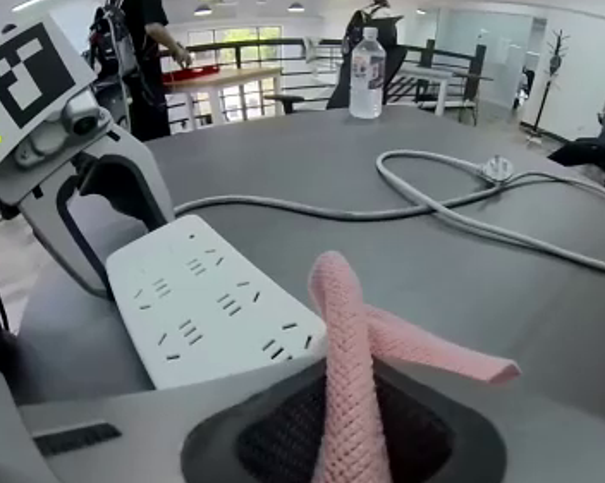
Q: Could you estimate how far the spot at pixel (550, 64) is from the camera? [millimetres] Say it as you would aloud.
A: two thousand four hundred sixty millimetres
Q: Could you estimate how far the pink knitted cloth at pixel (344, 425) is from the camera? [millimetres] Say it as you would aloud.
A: seventy-one millimetres
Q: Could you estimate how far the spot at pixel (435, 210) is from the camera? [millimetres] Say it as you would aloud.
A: two hundred fifty-three millimetres
